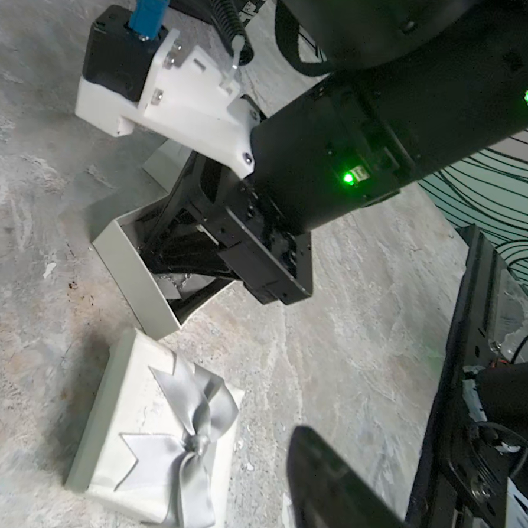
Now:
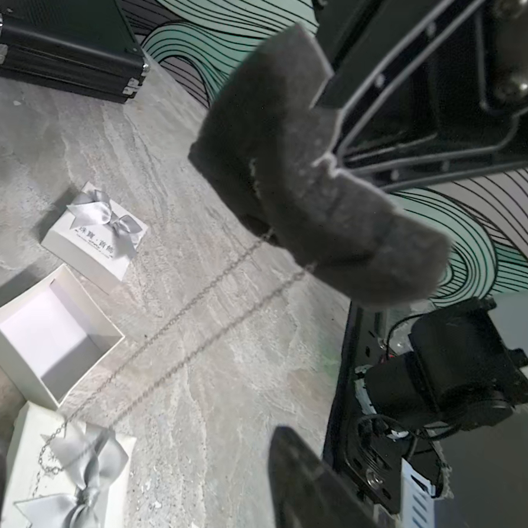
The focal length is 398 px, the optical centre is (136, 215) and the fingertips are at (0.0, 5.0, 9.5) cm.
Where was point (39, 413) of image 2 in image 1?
[146, 343]
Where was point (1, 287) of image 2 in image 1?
[98, 204]
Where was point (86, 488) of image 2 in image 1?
[196, 435]
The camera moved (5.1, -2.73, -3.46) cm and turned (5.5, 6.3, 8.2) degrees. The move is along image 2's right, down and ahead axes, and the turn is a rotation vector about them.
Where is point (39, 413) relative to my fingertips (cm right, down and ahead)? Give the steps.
In image 1: (146, 343)
Lens distortion: small
Without the rotation = (146, 343) rotated by (-5.5, -6.3, -8.2) degrees = (124, 387)
Disparity in x = 124 - 39 = 85 px
Pixels from centre = 124 - 136 = -12 px
Depth = (focal length · move right - pixels from centre · move ahead) / disparity = (398 · 5.1 - (-12) · (-3.46)) / 85 = (2029.8 - 41.52) / 85 = 1988.28 / 85 = 23.4 cm
Right of the camera ≈ -5.7 cm
Down from the camera ≈ 10.9 cm
From the fingertips = (right, down, depth) - fingertips = (-5.7, 10.9, 23.4) - (0.0, 5.0, 9.5) = (-5.7, 5.9, 13.9) cm
If I closed now, would that point be between the fingertips? no
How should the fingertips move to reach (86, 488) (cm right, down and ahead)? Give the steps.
In image 1: (196, 435)
Lens distortion: small
Without the rotation = (196, 435) rotated by (-5.5, -6.3, -8.2) degrees = (189, 475)
Disparity in x = 189 - 86 = 103 px
Pixels from centre = 189 - 136 = 53 px
Depth = (focal length · move right - pixels from centre · move ahead) / disparity = (398 · 5.1 - 53 · (-3.46)) / 103 = (2029.8 - (-183.38)) / 103 = 2213.18 / 103 = 21.5 cm
Right of the camera ≈ -2.7 cm
Down from the camera ≈ 13.8 cm
From the fingertips = (right, down, depth) - fingertips = (-2.7, 13.8, 21.5) - (0.0, 5.0, 9.5) = (-2.7, 8.8, 12.0) cm
If I closed now, would that point be between the fingertips? no
